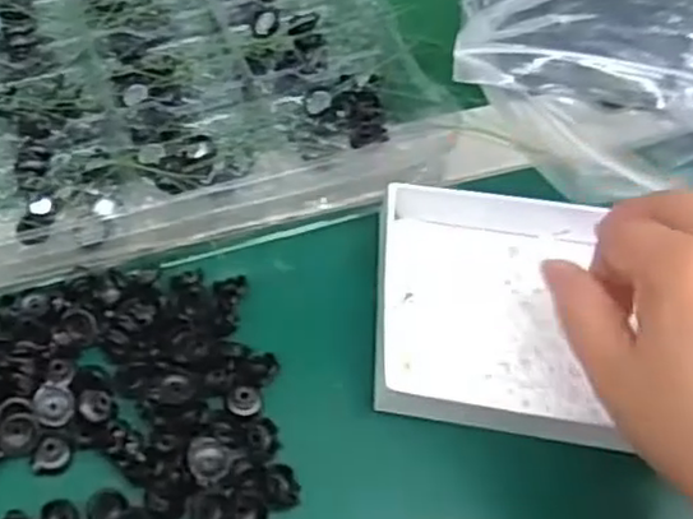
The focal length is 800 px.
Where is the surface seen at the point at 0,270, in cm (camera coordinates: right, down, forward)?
(-15.5, 0.6, 33.6)

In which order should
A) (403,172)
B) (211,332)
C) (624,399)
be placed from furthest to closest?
1. (403,172)
2. (211,332)
3. (624,399)

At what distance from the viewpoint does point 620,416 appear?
0.290m

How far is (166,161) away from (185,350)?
0.298ft

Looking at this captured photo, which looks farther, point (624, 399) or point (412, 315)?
point (412, 315)

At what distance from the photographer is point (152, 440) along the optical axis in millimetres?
315

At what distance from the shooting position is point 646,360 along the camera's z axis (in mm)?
281

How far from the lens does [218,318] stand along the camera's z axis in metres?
0.350

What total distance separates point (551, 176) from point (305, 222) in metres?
0.114

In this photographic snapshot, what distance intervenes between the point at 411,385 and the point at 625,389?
8.8 centimetres

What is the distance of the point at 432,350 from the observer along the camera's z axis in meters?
0.358

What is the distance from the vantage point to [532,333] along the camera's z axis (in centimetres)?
36.5

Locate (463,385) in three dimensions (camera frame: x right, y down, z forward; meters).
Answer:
(0.044, 0.050, 0.352)

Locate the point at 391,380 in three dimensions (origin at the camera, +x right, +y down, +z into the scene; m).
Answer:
(0.015, 0.049, 0.350)

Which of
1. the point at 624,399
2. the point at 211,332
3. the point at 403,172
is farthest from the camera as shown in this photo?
the point at 403,172

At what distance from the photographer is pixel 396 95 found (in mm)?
408

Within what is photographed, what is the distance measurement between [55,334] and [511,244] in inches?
8.34

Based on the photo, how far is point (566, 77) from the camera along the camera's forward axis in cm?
32.0

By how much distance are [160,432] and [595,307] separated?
0.166 meters

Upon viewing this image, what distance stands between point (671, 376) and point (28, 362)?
22.8 cm

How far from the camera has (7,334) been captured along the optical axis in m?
0.321

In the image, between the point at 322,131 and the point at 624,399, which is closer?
the point at 624,399
